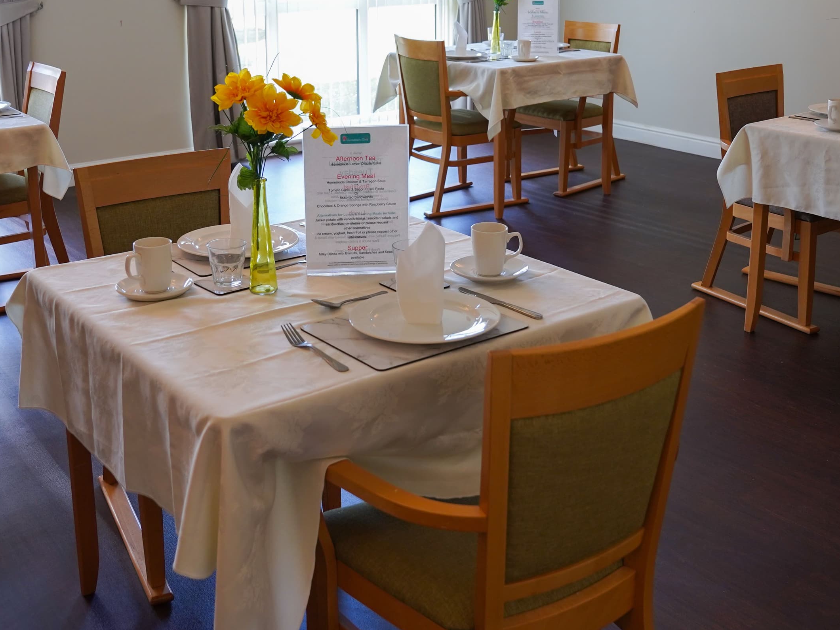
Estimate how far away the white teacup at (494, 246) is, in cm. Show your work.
Edge pixels: (494, 221), (494, 276)
Real span ≈ 11.3 cm
Apparent span = 276 − 221 = 55 px
Focal length ≈ 1030 px
Depth = focal length × real span / apparent span = 1030 × 11.3 / 55 = 211.6 cm
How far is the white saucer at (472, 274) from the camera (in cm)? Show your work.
Edge pixels: (449, 268), (528, 270)
Real span ≈ 16.5 cm
Apparent span = √((528 − 449)² + (270 − 268)²) = 79 px
Depth = focal length × real span / apparent span = 1030 × 16.5 / 79 = 215.1 cm
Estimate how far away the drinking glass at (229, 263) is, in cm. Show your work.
Edge pixels: (226, 236), (226, 287)
Real span ≈ 10.3 cm
Apparent span = 287 − 236 = 51 px
Depth = focal length × real span / apparent span = 1030 × 10.3 / 51 = 208.0 cm
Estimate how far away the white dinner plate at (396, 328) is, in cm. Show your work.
Edge pixels: (350, 320), (501, 315)
Real span ≈ 27.7 cm
Apparent span = √((501 − 350)² + (320 − 315)²) = 151 px
Depth = focal length × real span / apparent span = 1030 × 27.7 / 151 = 188.9 cm
